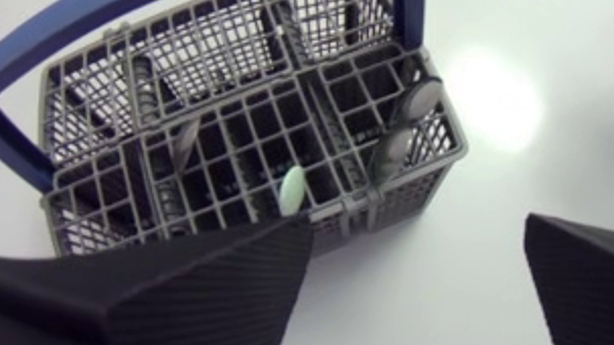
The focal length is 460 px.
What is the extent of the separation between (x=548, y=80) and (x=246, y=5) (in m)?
0.257

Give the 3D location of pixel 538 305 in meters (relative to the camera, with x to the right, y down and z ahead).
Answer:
(0.159, 0.101, 0.291)

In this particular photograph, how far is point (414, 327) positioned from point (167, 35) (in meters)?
0.247

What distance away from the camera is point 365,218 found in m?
0.307

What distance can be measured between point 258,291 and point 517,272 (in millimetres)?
265

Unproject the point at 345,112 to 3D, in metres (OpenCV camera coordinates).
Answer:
(0.019, -0.029, 0.222)

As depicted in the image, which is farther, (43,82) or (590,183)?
(590,183)

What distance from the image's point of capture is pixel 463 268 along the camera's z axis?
1.009 feet

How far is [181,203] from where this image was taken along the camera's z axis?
22.0 centimetres

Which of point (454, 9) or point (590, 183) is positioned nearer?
point (590, 183)

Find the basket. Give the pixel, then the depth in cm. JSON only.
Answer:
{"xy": [227, 114], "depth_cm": 23.2}

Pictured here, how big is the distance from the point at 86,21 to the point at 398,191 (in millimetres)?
177

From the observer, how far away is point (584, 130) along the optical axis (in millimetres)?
327

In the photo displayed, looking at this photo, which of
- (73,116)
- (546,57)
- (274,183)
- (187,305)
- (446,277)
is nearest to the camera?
(187,305)

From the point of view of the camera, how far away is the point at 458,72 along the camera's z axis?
0.356 meters

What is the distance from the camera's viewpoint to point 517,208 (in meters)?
0.316

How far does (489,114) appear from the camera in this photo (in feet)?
1.120

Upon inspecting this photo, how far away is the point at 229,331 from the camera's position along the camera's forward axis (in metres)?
0.084
